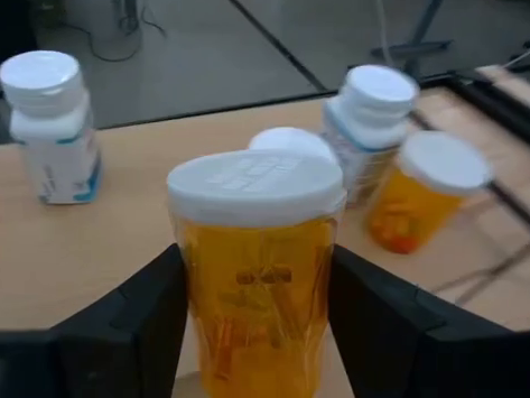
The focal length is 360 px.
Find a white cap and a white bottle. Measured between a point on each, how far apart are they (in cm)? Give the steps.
White cap: pixel (248, 188), depth ≈ 8.3 cm
White bottle: pixel (40, 74), depth ≈ 18.5 cm
Gap in the image plane ≈ 11.7 cm
Depth gap = 18.5 − 8.3 = 10.2 cm
Total distance = √(gap in the image plane² + depth gap²) = √(11.7² + 10.2²) = 15.5 cm
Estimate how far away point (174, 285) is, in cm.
8.2
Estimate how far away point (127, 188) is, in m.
0.250
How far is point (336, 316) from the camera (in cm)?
9.0
